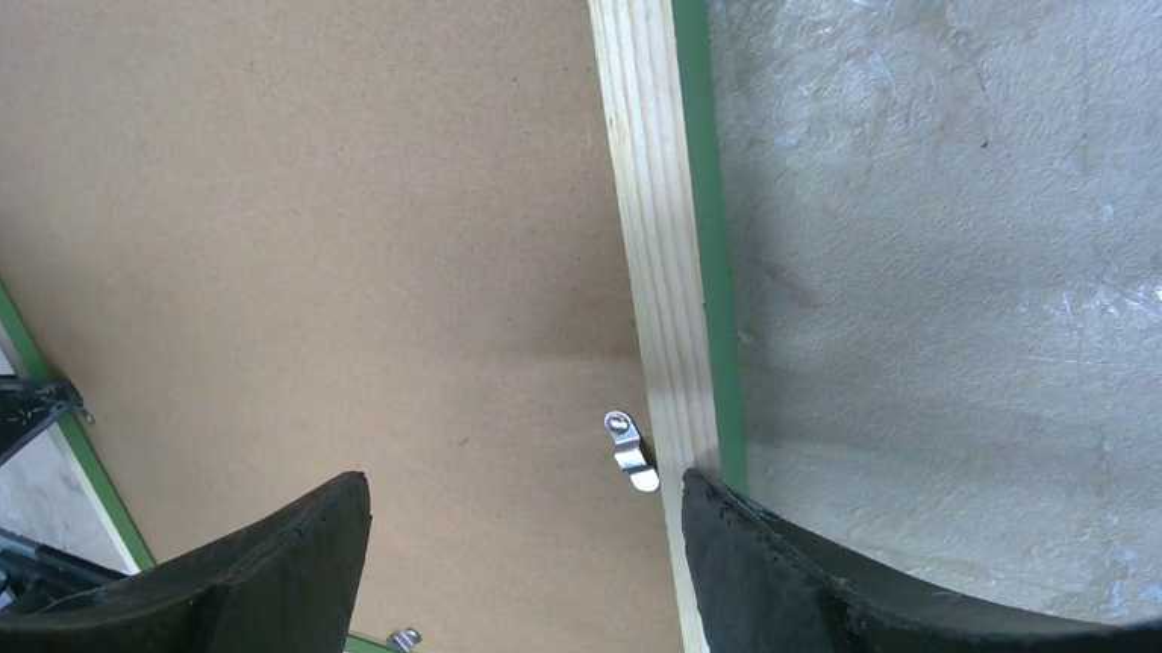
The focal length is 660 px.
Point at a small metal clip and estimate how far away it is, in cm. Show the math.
Pixel: (634, 455)
Endpoints: (615, 411), (647, 492)
Size in pixels = sqrt((647 - 615)^2 + (492 - 411)^2) = 87 px
Physical size: about 2.4 cm
Distance from the camera = focal length * physical size / size in pixels = 660 * 2.4 / 87 = 18.2 cm
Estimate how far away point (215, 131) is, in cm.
20.3
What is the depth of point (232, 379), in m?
0.255
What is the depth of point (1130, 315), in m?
0.113
